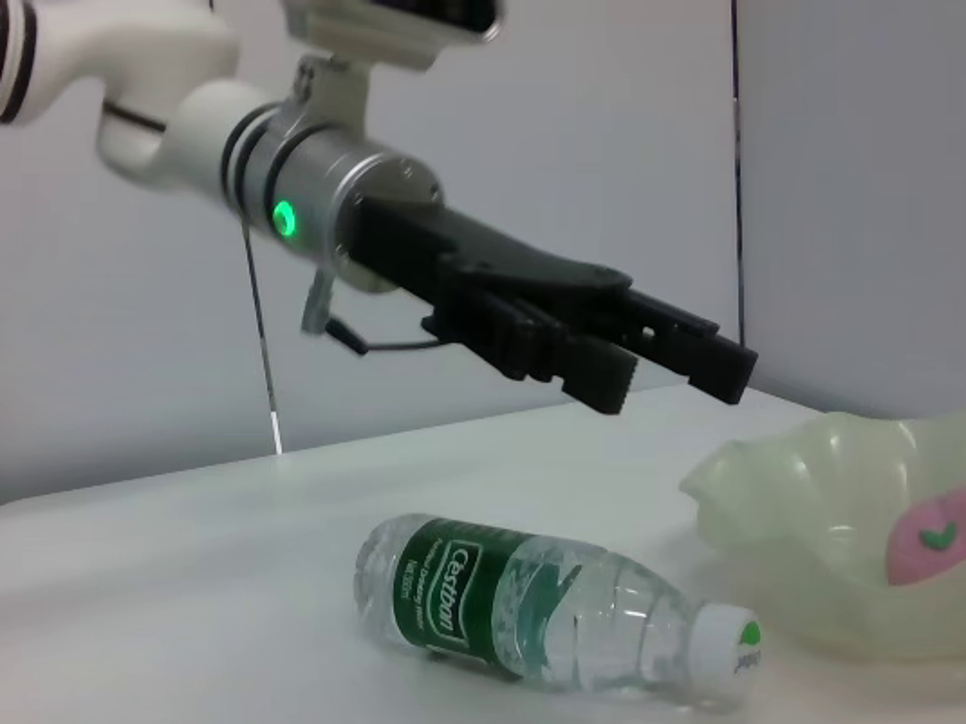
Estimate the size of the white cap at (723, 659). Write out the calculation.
Real span ≈ 3.4 cm
Edges: (718, 699), (731, 608)
Span in the image = sqrt((731 - 718)^2 + (699 - 608)^2) = 92 px
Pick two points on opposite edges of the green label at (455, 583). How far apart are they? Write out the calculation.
Real span ≈ 5.6 cm
Edges: (441, 651), (469, 524)
Span in the image = sqrt((469 - 441)^2 + (651 - 524)^2) = 130 px
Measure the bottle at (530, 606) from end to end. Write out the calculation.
Real span ≈ 18.1 cm
Edges: (356, 574), (761, 650)
Span in the image = sqrt((761 - 356)^2 + (650 - 574)^2) = 412 px
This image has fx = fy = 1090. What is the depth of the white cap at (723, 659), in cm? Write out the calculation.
Distance from the camera = focal length * real span / span in the image = 1090 * 3.4 / 92 = 40.3 cm
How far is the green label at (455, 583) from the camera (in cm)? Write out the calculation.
Distance from the camera = focal length * real span / span in the image = 1090 * 5.6 / 130 = 47.0 cm
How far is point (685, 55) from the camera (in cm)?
86.4
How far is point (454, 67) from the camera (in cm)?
82.3
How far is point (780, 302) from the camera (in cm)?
88.0
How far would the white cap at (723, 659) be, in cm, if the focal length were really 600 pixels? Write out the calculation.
Distance from the camera = focal length * real span / span in the image = 600 * 3.4 / 92 = 22.2 cm
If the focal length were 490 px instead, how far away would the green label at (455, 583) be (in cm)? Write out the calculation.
Distance from the camera = focal length * real span / span in the image = 490 * 5.6 / 130 = 21.1 cm
